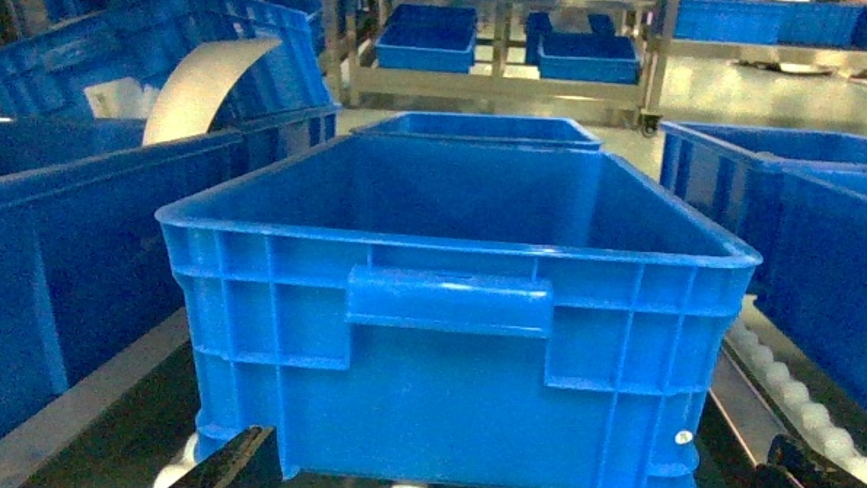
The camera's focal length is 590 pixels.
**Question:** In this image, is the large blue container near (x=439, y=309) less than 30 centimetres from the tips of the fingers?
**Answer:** Yes

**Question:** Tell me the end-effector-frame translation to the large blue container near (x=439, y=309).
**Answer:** Left 2.3 centimetres, down 8.3 centimetres and forward 17.5 centimetres

